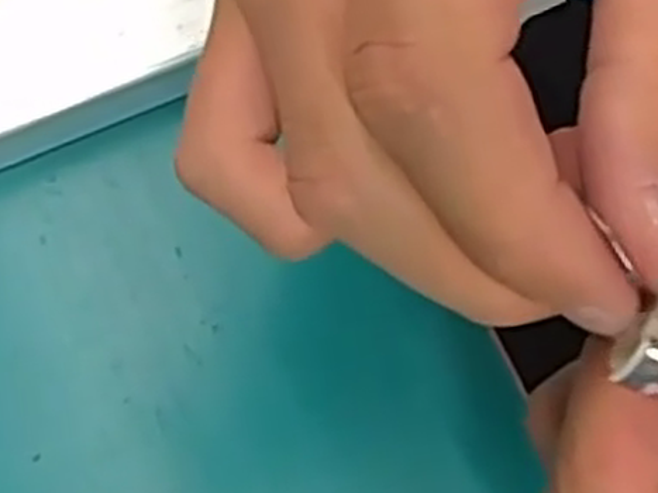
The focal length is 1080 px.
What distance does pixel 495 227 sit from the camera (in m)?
0.134

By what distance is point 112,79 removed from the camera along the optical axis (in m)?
0.274

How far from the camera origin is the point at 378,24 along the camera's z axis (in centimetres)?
12.8

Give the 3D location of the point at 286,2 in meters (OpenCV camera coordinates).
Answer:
(-0.006, -0.033, 0.142)

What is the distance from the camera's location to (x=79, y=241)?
0.287m

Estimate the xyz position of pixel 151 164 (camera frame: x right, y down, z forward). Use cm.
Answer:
(-4.9, -2.3, 29.2)

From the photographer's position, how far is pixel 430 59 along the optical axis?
0.408 ft

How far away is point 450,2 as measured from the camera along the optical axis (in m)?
0.125

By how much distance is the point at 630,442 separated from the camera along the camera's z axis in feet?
0.515

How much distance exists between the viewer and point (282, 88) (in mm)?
142

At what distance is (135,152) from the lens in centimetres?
29.3

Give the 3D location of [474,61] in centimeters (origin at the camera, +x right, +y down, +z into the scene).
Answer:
(1.6, -2.1, 12.5)
